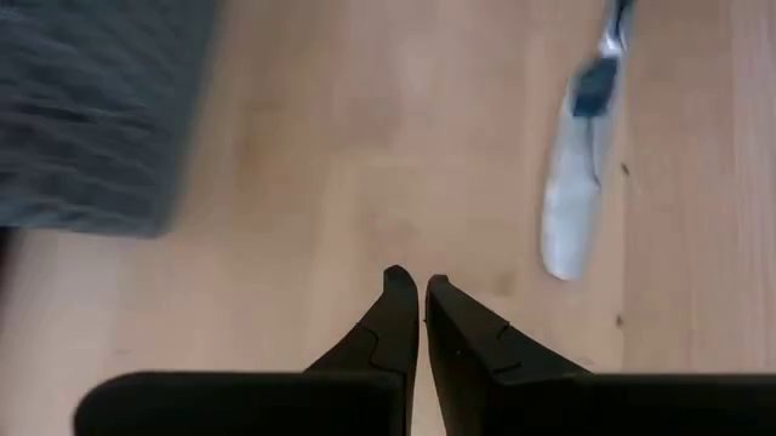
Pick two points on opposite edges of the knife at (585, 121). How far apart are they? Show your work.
True size ≈ 12.1 cm
Endpoints: (558, 278), (601, 36)
Size in pixels = √((601 - 558)² + (278 - 36)²) = 246 px
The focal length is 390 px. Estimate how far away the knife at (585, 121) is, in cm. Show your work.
Depth = focal length · true size / size in pixels = 390 · 12.1 / 246 = 19.2 cm
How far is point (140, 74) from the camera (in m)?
0.169
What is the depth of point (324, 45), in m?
0.203
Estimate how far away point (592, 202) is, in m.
0.180
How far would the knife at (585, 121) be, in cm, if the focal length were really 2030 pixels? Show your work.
Depth = focal length · true size / size in pixels = 2030 · 12.1 / 246 = 99.8 cm
